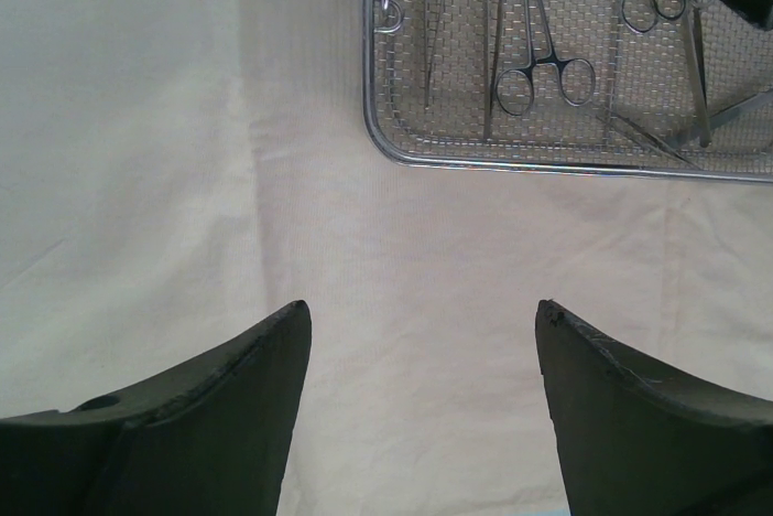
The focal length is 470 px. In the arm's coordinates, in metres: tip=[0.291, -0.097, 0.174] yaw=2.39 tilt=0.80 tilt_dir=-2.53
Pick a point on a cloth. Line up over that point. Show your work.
Cloth: pixel (183, 195)
Spot straight below the gripper: (372, 255)
Gap right in the picture ≈ -0.111 m
Gap up in the picture ≈ 0.038 m
Picture right, in the arm's axes = (cos(yaw), sin(yaw)) = (cos(2.39), sin(2.39)) = (-0.731, 0.683)
Picture up, in the arm's axes = (-sin(yaw), cos(yaw)) = (-0.683, -0.731)
Move = gap right × picture right + gap up × picture up = -0.111 × (-0.731, 0.683) + 0.038 × (-0.683, -0.731) = (0.055, -0.104) m
Goal = tip + move = (0.291, -0.097) + (0.055, -0.104) = (0.346, -0.201) m
Length of the move = √(0.055² + (-0.104)²) = 0.118 m
Already lined up (within 0.02 m)? 0.118 ≥ 0.02, so no
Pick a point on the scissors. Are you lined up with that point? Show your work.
Scissors: pixel (523, 72)
Spot straight below the gripper: (372, 255)
Gap right in the picture ≈ 0.100 m
Gap up in the picture ≈ 0.118 m
Picture right, in the arm's axes = (cos(yaw), sin(yaw)) = (cos(2.39), sin(2.39)) = (-0.731, 0.683)
Picture up, in the arm's axes = (-sin(yaw), cos(yaw)) = (-0.683, -0.731)
Move = gap right × picture right + gap up × picture up = 0.100 × (-0.731, 0.683) + 0.118 × (-0.683, -0.731) = (-0.154, -0.018) m
Goal = tip + move = (0.291, -0.097) + (-0.154, -0.018) = (0.137, -0.115) m
Length of the move = √((-0.154)² + (-0.018)²) = 0.155 m
Lined up (within 0.02 m)? 0.155 ≥ 0.02, so no
